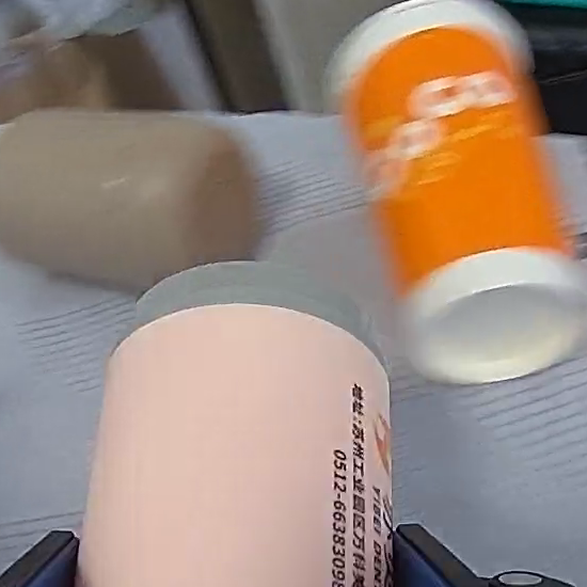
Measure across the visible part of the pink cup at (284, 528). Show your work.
Physical size ≈ 5.2 cm
Edge pixels: (82, 528), (393, 528)
Size in the image = 393 - 82 = 311 px
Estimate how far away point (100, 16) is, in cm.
105.8
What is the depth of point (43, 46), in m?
1.104
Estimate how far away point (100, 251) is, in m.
0.318
